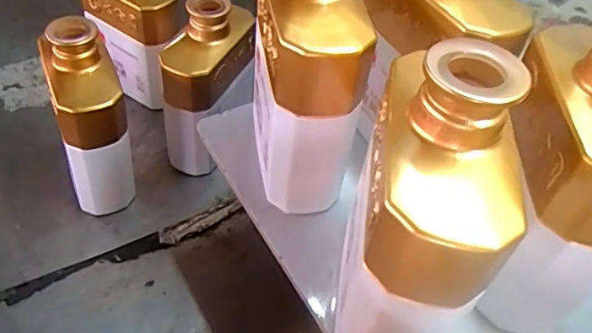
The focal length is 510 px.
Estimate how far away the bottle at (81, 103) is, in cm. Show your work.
Endpoints: (65, 16), (117, 211)
True span ≈ 18.1 cm
Apparent span = √((117 − 65)² + (211 − 16)²) = 202 px
Depth = focal length × true span / apparent span = 510 × 18.1 / 202 = 45.7 cm
